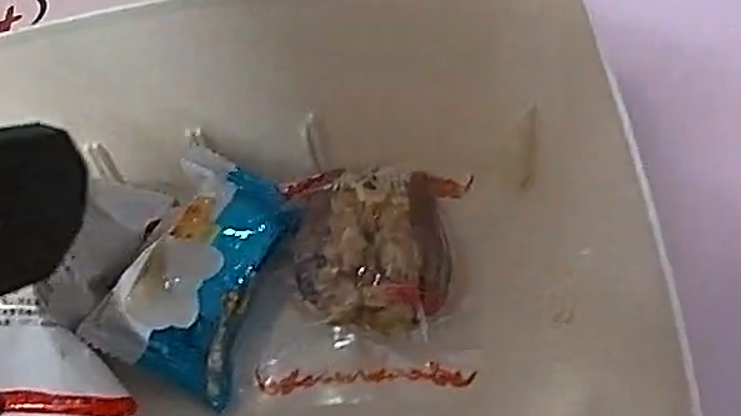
How much is the width of the brown nut bar at (375, 247)? Roughly is fine.
My estimate is 5 centimeters.
depth from camera for the cream plastic bin at (631, 173)
Roughly is fine.
I'd say 15 centimeters.
What's the as-the-crow-flies distance from the brown nut bar at (375, 247) to the cream plastic bin at (631, 173)? Roughly is fine.
About 8 centimeters.
